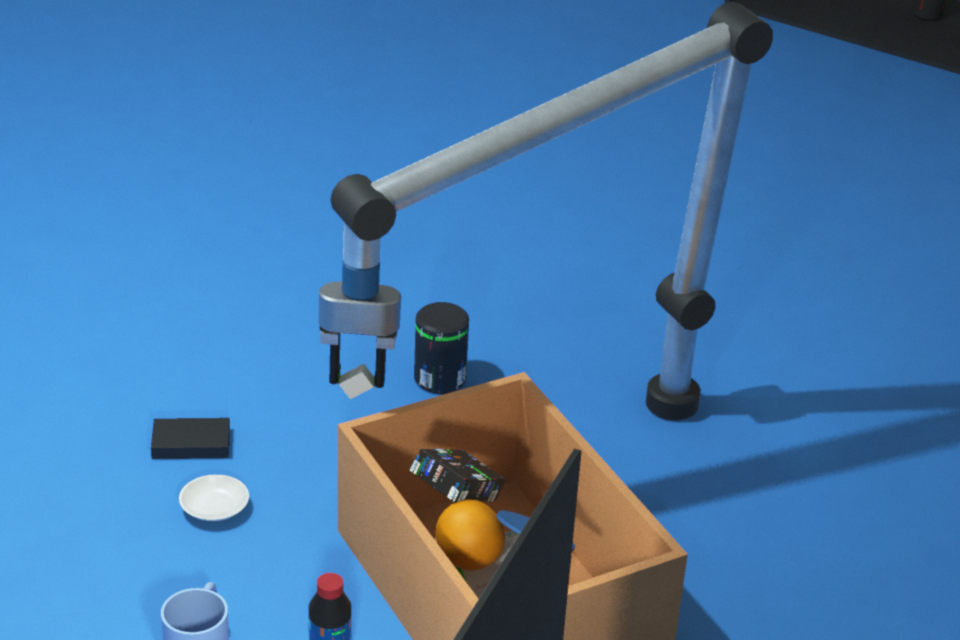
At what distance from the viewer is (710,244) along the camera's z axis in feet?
8.025

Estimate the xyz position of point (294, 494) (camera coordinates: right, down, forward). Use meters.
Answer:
(-0.240, 0.226, 2.419)

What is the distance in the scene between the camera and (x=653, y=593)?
2111mm

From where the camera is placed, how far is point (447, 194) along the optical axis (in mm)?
3058

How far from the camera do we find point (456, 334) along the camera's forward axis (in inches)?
100.67

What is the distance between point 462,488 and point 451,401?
18.1 centimetres

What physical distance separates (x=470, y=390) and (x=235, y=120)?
42.31 inches

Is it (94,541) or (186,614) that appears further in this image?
(94,541)

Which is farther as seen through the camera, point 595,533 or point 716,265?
point 716,265

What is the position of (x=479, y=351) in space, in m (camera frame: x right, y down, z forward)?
(-0.001, 0.046, 2.699)

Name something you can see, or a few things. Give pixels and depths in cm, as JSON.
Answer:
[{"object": "block", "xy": [356, 381], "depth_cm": 229.0}, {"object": "box", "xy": [190, 438], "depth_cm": 247.2}]

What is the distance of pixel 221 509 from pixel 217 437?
129 millimetres

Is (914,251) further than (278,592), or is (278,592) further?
(914,251)

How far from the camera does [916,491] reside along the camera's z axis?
2482 millimetres

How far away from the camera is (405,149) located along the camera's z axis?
317.5cm

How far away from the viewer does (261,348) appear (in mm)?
2681

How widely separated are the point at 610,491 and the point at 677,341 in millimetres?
376

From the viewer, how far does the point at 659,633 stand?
2.157m
